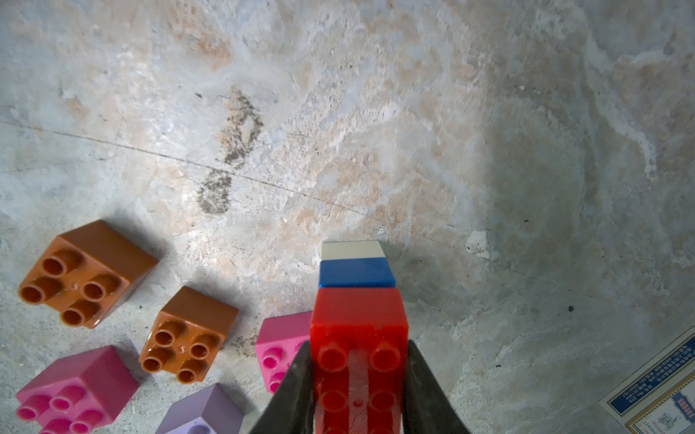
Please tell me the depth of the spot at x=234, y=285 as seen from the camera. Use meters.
0.133 m
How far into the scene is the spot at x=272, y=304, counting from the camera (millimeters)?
139 mm
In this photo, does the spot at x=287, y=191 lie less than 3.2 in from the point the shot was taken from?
no
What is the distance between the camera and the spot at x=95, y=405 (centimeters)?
12.2 cm
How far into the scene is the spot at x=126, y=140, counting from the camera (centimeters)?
10.8 cm
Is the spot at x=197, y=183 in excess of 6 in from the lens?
no
